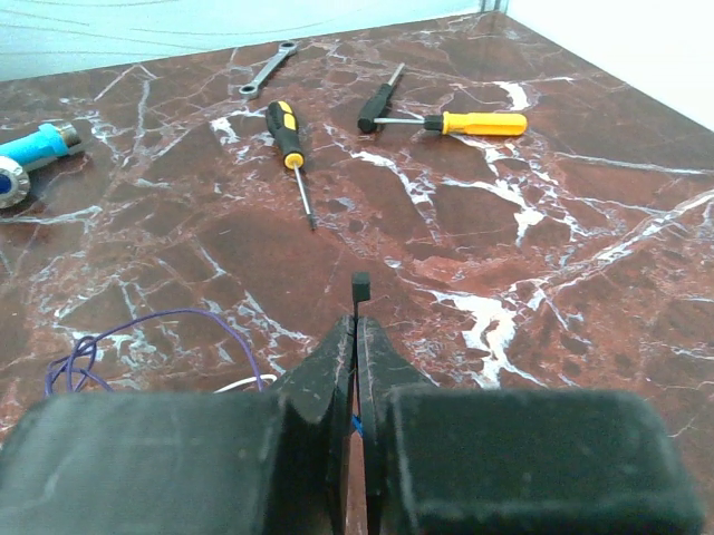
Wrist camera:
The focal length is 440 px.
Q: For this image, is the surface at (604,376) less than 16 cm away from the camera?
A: Nope
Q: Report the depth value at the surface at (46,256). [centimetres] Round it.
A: Approx. 29 cm
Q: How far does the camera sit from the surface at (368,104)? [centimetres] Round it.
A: Approx. 40 cm
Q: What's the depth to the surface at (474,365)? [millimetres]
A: Approx. 228 mm
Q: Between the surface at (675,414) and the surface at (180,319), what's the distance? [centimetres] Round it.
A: Approx. 26 cm
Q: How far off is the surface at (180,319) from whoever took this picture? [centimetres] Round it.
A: Approx. 25 cm
